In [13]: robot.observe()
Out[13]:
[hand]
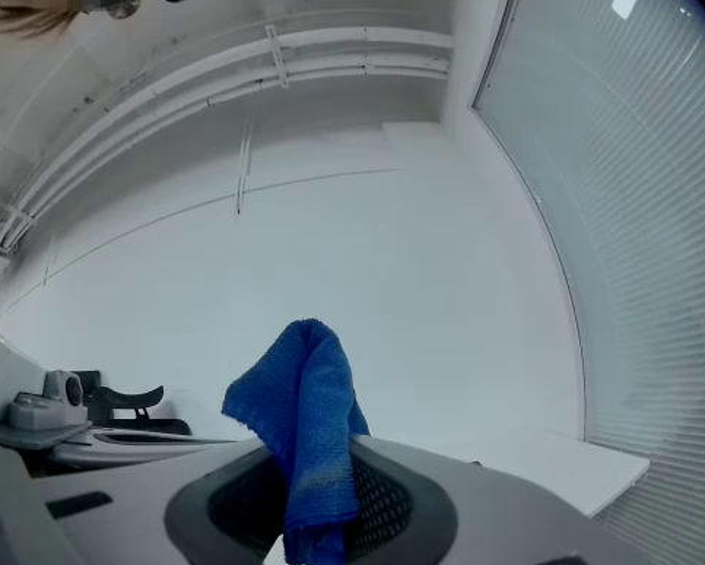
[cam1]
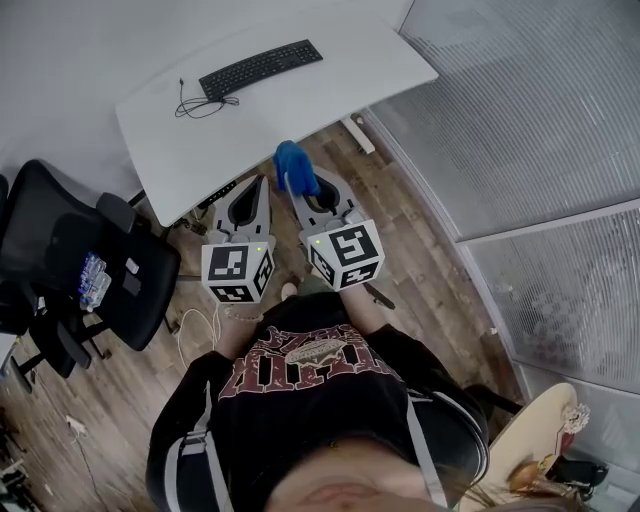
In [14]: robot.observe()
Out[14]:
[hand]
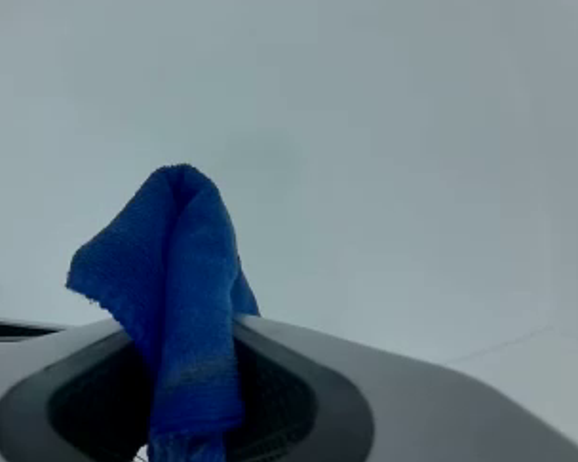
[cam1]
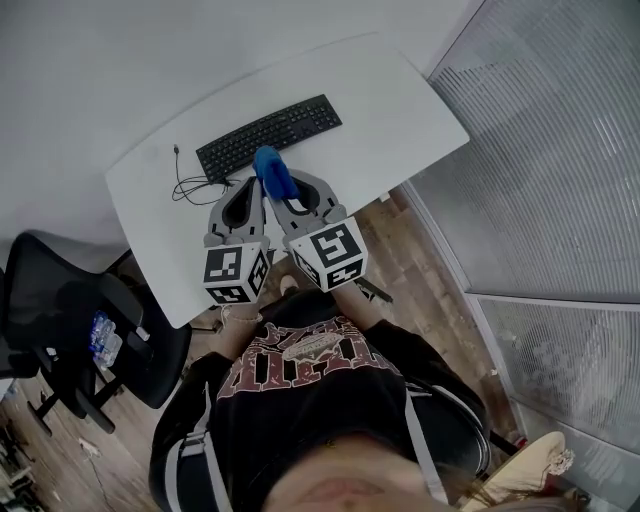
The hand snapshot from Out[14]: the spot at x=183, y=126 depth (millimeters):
579
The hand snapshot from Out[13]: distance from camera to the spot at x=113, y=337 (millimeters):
803
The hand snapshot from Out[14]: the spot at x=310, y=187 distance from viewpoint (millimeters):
620
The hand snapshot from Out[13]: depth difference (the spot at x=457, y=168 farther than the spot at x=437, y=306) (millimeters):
261
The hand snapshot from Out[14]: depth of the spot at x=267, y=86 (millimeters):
588
